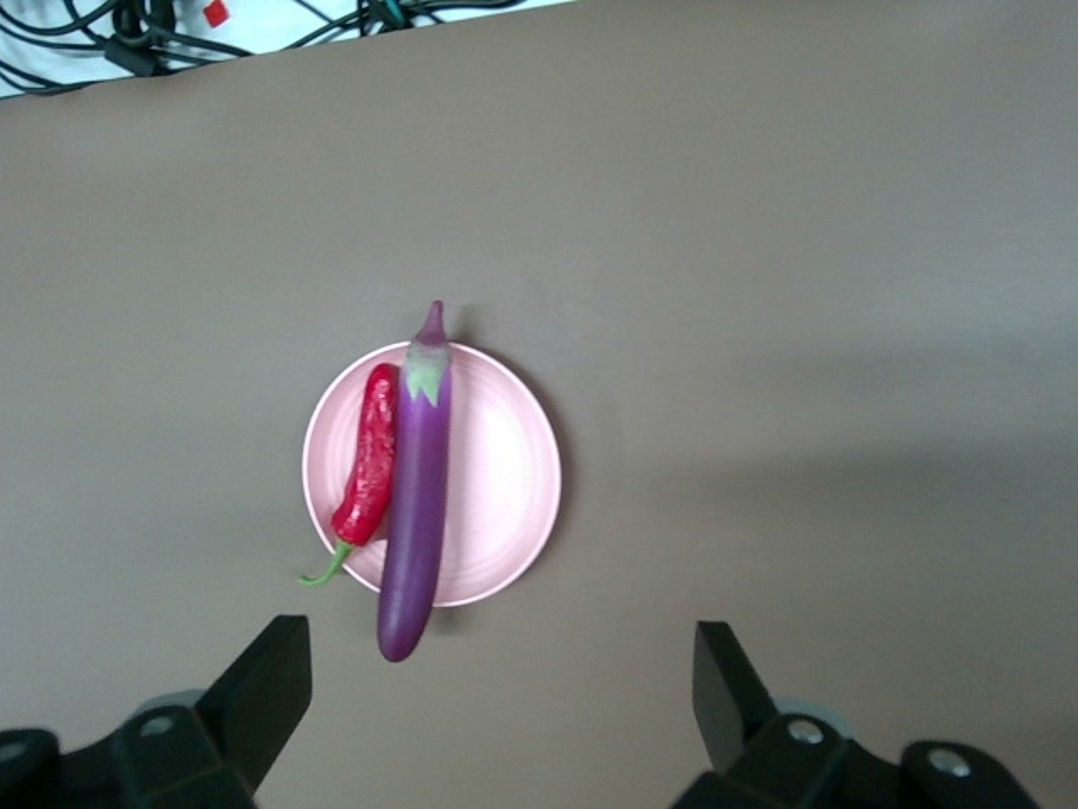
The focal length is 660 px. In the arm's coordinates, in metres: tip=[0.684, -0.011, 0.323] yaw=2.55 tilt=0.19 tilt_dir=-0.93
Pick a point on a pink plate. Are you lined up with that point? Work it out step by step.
Pink plate: at (502, 447)
Spot straight below the gripper: (608, 483)
Gap right in the image ≈ -0.078 m
Gap up in the image ≈ 0.028 m
Image right, in the arm's axes = (cos(yaw), sin(yaw)) = (cos(2.55), sin(2.55)) = (-0.830, 0.558)
Image up, in the arm's axes = (-sin(yaw), cos(yaw)) = (-0.558, -0.830)
Move = gap right · image right + gap up · image up = -0.078 · (-0.830, 0.558) + 0.028 · (-0.558, -0.830) = (0.049, -0.067) m
New position = tip + move = (0.684, -0.011) + (0.049, -0.067) = (0.733, -0.078) m
Distance to move = √(0.049² + (-0.067)²) = 0.083 m
Lined up (within 0.02 m)? 0.083 ≥ 0.02, so no
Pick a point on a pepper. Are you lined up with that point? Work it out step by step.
Pepper: at (357, 518)
Spot straight below the gripper: (608, 483)
Gap right in the image ≈ -0.178 m
Gap up in the image ≈ -0.020 m
Image right, in the arm's axes = (cos(yaw), sin(yaw)) = (cos(2.55), sin(2.55)) = (-0.830, 0.558)
Image up, in the arm's axes = (-sin(yaw), cos(yaw)) = (-0.558, -0.830)
Move = gap right · image right + gap up · image up = -0.178 · (-0.830, 0.558) + (-0.020) · (-0.558, -0.830) = (0.159, -0.083) m
New position = tip + move = (0.684, -0.011) + (0.159, -0.083) = (0.843, -0.094) m
Distance to move = √(0.159² + (-0.083)²) = 0.179 m
Lined up (within 0.02 m)? 0.179 ≥ 0.02, so no
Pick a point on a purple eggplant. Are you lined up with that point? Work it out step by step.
Purple eggplant: at (421, 476)
Spot straight below the gripper: (608, 483)
Gap right in the image ≈ -0.123 m
Gap up in the image ≈ 0.013 m
Image right, in the arm's axes = (cos(yaw), sin(yaw)) = (cos(2.55), sin(2.55)) = (-0.830, 0.558)
Image up, in the arm's axes = (-sin(yaw), cos(yaw)) = (-0.558, -0.830)
Move = gap right · image right + gap up · image up = -0.123 · (-0.830, 0.558) + 0.013 · (-0.558, -0.830) = (0.095, -0.079) m
New position = tip + move = (0.684, -0.011) + (0.095, -0.079) = (0.779, -0.090) m
Distance to move = √(0.095² + (-0.079)²) = 0.124 m
Lined up (within 0.02 m)? 0.124 ≥ 0.02, so no
